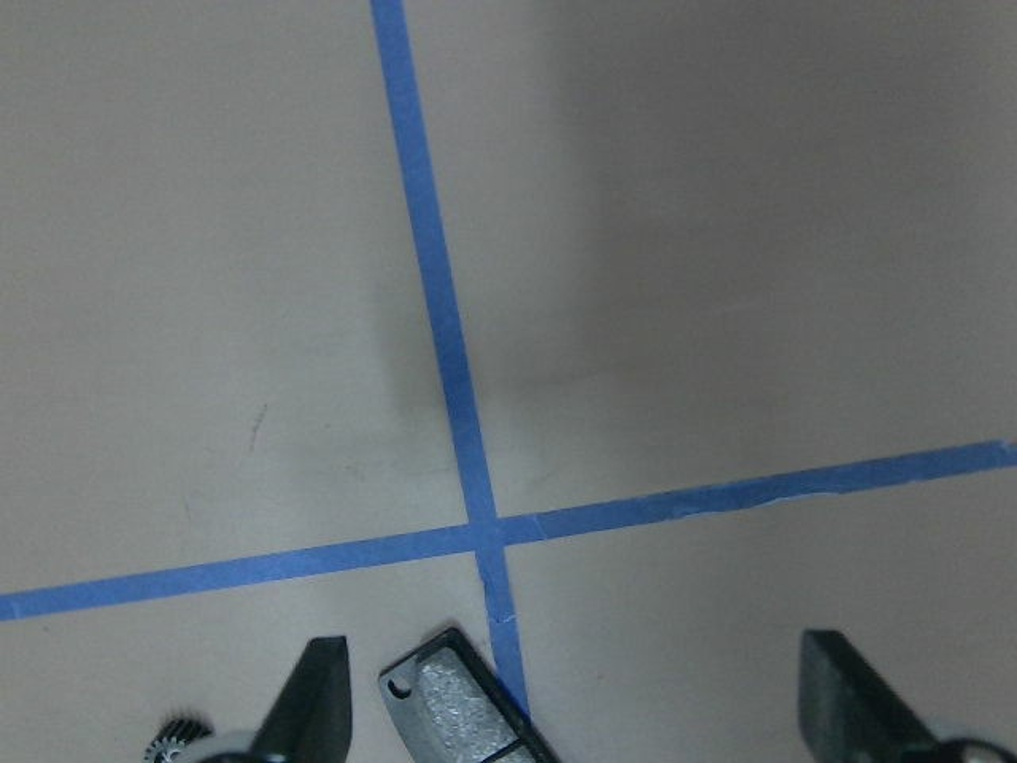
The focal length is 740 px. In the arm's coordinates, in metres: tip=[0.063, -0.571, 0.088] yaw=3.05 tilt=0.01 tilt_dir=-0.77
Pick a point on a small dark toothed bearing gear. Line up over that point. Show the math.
Small dark toothed bearing gear: at (178, 732)
Going straight down, the gripper lands at: (553, 522)
Error right in the picture ≈ -0.135 m
Error up in the picture ≈ -0.074 m
Picture right, in the arm's axes = (cos(yaw), sin(yaw)) = (cos(3.05), sin(3.05)) = (-0.996, 0.091)
Picture up, in the arm's axes = (-sin(yaw), cos(yaw)) = (-0.091, -0.996)
Move = error right · picture right + error up · picture up = -0.135 · (-0.996, 0.091) + (-0.074) · (-0.091, -0.996) = (0.141, 0.061) m
Target = tip + move = (0.063, -0.571) + (0.141, 0.061) = (0.204, -0.510) m
Distance to move = √(0.141² + 0.061²) = 0.154 m
Already lined up (within 0.02 m)? 0.154 ≥ 0.02, so no
